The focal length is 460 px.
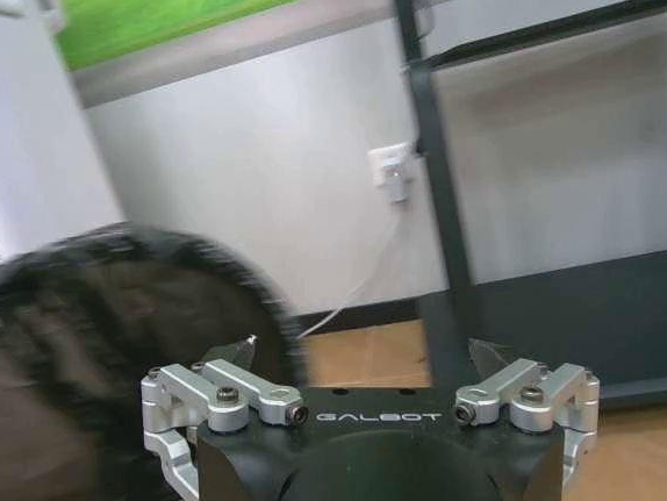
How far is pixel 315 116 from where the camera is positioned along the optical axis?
3.326 feet

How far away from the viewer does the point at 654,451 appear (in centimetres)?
62.0

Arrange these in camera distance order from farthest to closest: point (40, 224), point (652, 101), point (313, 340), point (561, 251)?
point (313, 340)
point (561, 251)
point (652, 101)
point (40, 224)

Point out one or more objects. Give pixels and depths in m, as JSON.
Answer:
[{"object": "blurred bin", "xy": [80, 312], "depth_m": 0.314}]

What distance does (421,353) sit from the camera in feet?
3.256

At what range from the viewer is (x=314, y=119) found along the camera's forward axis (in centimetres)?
101.6

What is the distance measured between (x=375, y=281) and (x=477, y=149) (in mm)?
392

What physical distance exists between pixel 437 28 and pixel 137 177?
781 millimetres

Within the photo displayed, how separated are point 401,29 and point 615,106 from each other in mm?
481

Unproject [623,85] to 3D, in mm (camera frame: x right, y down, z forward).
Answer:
(587, -335, 895)

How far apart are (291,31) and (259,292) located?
82.7cm

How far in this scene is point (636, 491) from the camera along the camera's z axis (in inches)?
22.64

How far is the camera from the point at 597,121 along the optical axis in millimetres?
925

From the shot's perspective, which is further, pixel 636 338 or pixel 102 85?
pixel 102 85

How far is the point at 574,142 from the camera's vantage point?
0.946 m

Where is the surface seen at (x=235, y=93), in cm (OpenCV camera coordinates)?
(-22.2, -35.6, 102.4)

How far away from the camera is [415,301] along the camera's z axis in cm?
112.2

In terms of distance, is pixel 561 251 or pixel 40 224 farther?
pixel 561 251
